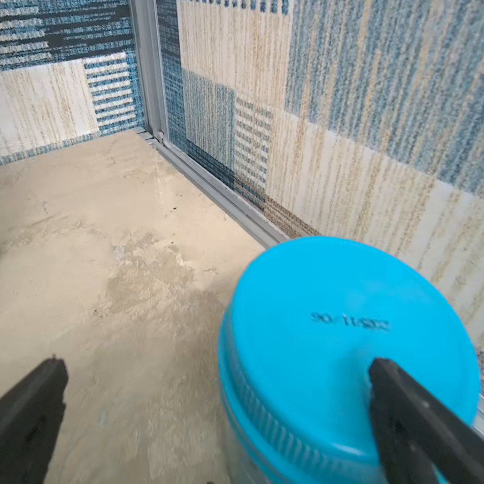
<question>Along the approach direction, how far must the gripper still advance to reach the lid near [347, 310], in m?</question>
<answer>Roughly 0.030 meters.</answer>
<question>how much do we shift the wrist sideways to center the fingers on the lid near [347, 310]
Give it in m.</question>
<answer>Right 0.050 meters.</answer>
